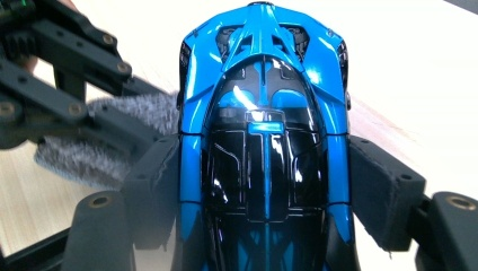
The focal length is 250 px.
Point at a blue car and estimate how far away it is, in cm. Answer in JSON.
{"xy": [264, 101], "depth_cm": 8.1}
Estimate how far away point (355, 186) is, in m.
0.080
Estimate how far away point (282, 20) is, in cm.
9.0
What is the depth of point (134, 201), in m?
0.061
